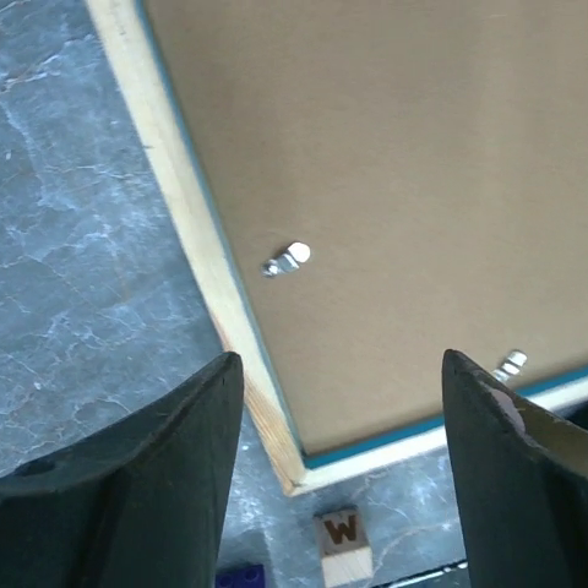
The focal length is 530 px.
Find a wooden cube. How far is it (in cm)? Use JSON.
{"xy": [344, 548], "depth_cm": 30.7}
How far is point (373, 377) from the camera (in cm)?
28.2
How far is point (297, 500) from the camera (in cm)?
31.7
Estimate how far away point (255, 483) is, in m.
0.30
